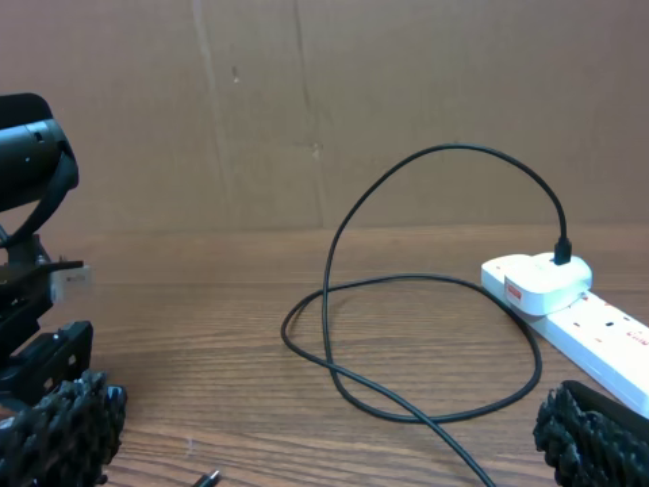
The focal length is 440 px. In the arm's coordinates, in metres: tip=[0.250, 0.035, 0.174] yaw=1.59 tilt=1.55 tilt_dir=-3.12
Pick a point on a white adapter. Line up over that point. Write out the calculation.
White adapter: pixel (537, 286)
Where the gripper would land: below the image
Offset right in the image ≈ 0.151 m
Offset up in the image ≈ 0.247 m
Image right, in the arm's axes = (cos(yaw), sin(yaw)) = (cos(1.59), sin(1.59)) = (-0.019, 1.000)
Image up, in the arm's axes = (-sin(yaw), cos(yaw)) = (-1.000, -0.019)
Move = offset right × image right + offset up × image up = 0.151 × (-0.019, 1.000) + 0.247 × (-1.000, -0.019) = (-0.250, 0.146) m
Target = tip + move = (0.250, 0.035) + (-0.250, 0.146) = (0.000, 0.181) m
Distance to move = √((-0.250)² + 0.146²) = 0.290 m
Already lined up (within 0.02 m)? 0.290 ≥ 0.02, so no
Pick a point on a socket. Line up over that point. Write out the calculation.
Socket: pixel (615, 345)
Where the gripper would land: below the image
Offset right in the image ≈ 0.190 m
Offset up in the image ≈ 0.192 m
Image right, in the arm's axes = (cos(yaw), sin(yaw)) = (cos(1.59), sin(1.59)) = (-0.019, 1.000)
Image up, in the arm's axes = (-sin(yaw), cos(yaw)) = (-1.000, -0.019)
Move = offset right × image right + offset up × image up = 0.190 × (-0.019, 1.000) + 0.192 × (-1.000, -0.019) = (-0.196, 0.186) m
Target = tip + move = (0.250, 0.035) + (-0.196, 0.186) = (0.054, 0.221) m
Distance to move = √((-0.196)² + 0.186²) = 0.270 m
Already lined up (within 0.02 m)? 0.270 ≥ 0.02, so no
